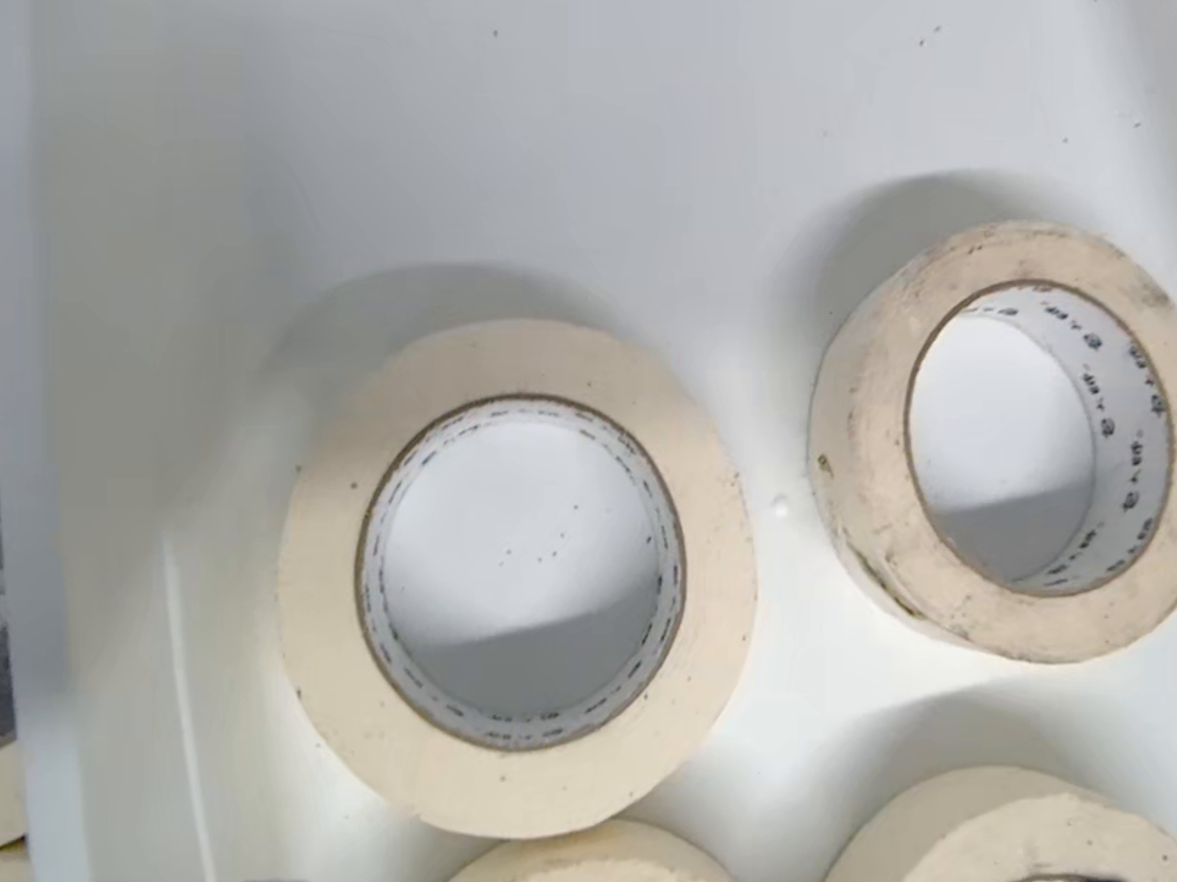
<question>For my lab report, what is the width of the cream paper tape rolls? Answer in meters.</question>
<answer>0.115 metres</answer>
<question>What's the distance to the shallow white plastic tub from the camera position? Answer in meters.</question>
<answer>0.301 metres</answer>
